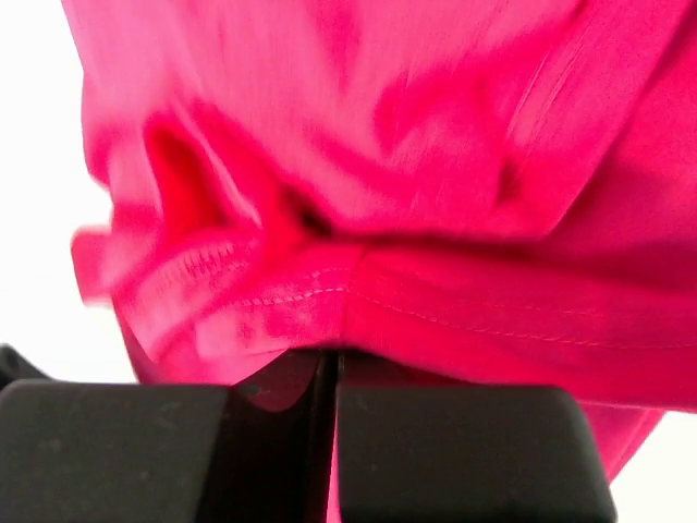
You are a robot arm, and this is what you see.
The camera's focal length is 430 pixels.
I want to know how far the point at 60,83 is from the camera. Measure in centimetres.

Estimated at 18 cm.

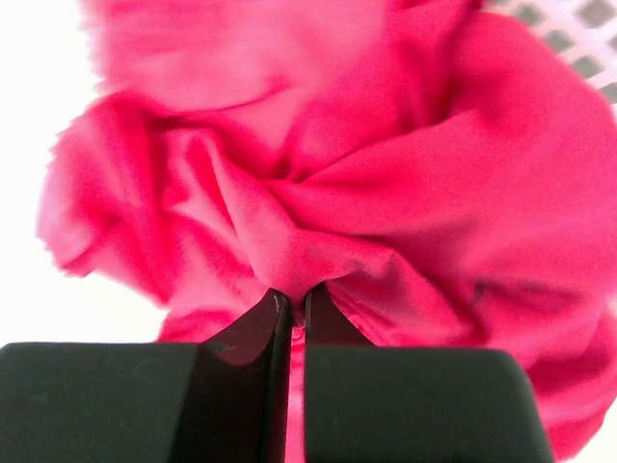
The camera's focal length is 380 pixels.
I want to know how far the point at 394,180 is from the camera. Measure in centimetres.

Estimated at 13 cm.

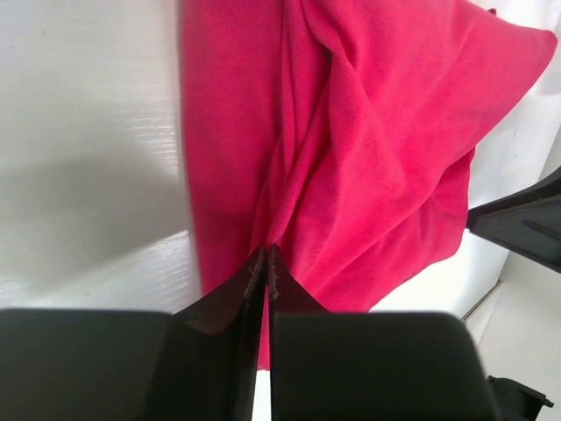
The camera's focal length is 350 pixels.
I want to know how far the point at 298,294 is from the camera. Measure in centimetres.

Estimated at 9 cm.

